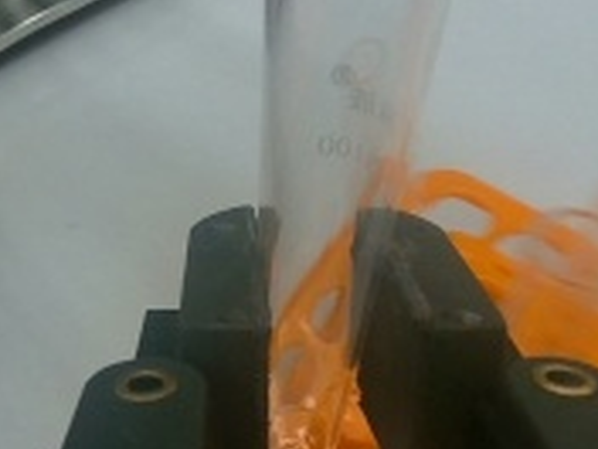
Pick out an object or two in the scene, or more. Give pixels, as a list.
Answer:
- test tube (351,110)

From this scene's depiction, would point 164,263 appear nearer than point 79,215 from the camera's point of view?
Yes

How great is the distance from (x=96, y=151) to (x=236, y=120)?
0.204ft

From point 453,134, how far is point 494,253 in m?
0.11

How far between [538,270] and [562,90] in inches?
6.02

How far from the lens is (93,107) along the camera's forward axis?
342 mm

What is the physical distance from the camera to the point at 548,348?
0.592 feet

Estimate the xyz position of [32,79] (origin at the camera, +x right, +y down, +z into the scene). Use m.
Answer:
(-0.131, -0.070, 0.360)

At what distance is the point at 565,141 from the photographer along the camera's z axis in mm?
299

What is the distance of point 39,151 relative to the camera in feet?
1.07

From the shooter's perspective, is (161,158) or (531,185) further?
(161,158)

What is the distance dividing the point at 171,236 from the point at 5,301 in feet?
0.22

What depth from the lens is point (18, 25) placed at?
366 millimetres

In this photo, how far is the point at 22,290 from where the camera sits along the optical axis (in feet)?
0.89

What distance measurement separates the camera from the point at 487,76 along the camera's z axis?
1.084 feet

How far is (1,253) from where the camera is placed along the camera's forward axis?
28.5 cm

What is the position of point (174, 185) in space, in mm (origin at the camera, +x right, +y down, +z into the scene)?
(-51, -16, 302)
